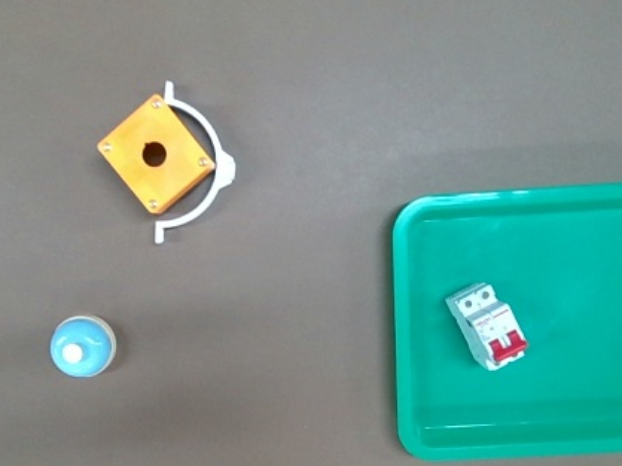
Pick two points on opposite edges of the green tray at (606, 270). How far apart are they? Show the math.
True size ≈ 26.1 cm
Edges: (554, 188), (568, 453)
Size in the image = √((568 - 554)² + (453 - 188)²) = 265 px
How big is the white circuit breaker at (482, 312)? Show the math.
True size ≈ 7.8 cm
Edges: (469, 286), (507, 362)
Size in the image = √((507 - 469)² + (362 - 286)²) = 85 px
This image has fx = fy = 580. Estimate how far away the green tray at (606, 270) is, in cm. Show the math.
Distance from the camera = focal length × true size / size in the image = 580 × 26.1 / 265 = 57.1 cm
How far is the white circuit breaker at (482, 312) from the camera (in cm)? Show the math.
Distance from the camera = focal length × true size / size in the image = 580 × 7.8 / 85 = 53.2 cm
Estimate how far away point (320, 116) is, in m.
0.553
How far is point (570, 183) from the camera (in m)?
0.555
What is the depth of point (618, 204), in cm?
54.6
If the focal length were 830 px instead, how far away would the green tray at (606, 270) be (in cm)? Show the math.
Distance from the camera = focal length × true size / size in the image = 830 × 26.1 / 265 = 81.7 cm
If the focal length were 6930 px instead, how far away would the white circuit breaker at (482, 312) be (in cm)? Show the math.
Distance from the camera = focal length × true size / size in the image = 6930 × 7.8 / 85 = 635.9 cm
